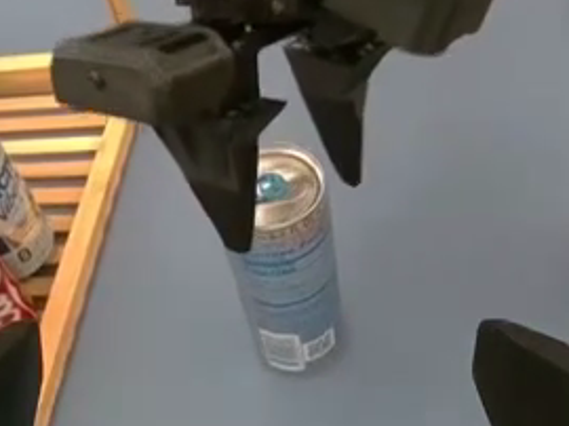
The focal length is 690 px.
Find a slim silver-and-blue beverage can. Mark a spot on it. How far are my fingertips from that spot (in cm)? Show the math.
Where the fingertips would meet: pixel (258, 349), depth ≈ 11.0 cm
Slim silver-and-blue beverage can: pixel (285, 260), depth ≈ 30.2 cm
Forward = object depth − fingertip depth = 30.2 − 11.0 = 19.2 cm
Right of the fingertips ≈ 3.0 cm
Down from the fingertips ≈ -0.6 cm
Total distance = √(forward² + right² + down²) = √(19.2² + 3.0² + (-0.6)²) = 19.4 cm
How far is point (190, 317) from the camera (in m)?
0.415
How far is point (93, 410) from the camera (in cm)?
38.8
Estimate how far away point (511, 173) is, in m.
0.435
